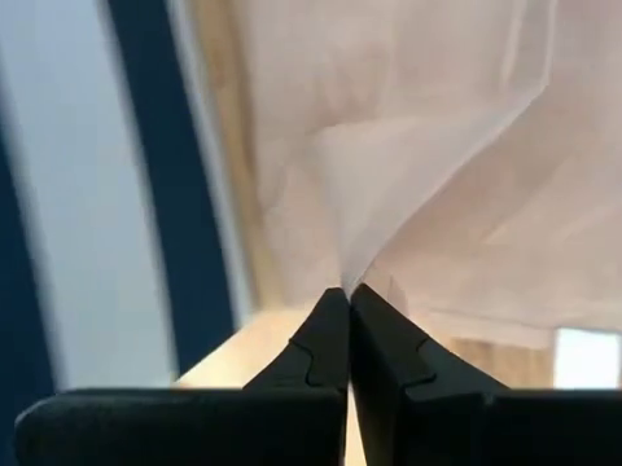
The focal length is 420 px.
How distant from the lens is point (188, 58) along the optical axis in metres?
0.272

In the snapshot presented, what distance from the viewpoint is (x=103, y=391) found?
3.5cm

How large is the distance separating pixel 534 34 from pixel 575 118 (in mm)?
45

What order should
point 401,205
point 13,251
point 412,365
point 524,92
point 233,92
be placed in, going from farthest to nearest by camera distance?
point 233,92 → point 401,205 → point 524,92 → point 13,251 → point 412,365

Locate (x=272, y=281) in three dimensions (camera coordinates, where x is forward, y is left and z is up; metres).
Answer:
(0.305, 0.028, -0.035)

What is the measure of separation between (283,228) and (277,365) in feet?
0.755

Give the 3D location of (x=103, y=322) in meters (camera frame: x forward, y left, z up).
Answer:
(0.195, 0.098, -0.042)

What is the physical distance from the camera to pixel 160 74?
24.1 cm

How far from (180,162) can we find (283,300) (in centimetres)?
12.1

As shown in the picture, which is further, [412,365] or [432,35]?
[432,35]

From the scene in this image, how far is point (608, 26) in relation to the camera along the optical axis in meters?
0.189

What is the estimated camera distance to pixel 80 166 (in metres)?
0.187

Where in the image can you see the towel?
[344, 264]

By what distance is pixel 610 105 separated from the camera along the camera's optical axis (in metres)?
0.192

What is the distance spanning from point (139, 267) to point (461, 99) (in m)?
0.193

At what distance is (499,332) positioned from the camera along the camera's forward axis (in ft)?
0.761

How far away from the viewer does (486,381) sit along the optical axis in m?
0.060
